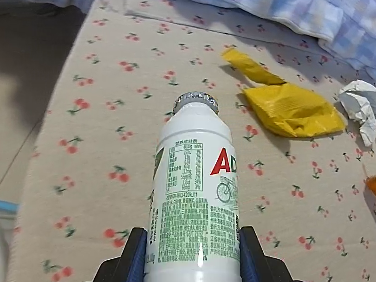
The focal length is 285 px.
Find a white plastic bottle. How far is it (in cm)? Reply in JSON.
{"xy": [194, 212], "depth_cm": 10.4}
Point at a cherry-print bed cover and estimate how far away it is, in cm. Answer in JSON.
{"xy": [315, 244], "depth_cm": 22.6}
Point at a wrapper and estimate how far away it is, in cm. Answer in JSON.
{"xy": [290, 109], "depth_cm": 27.5}
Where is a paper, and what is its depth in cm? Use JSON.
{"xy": [363, 105], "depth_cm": 30.8}
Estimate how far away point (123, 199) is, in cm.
19.5
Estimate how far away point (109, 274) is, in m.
0.084
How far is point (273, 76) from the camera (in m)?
0.280
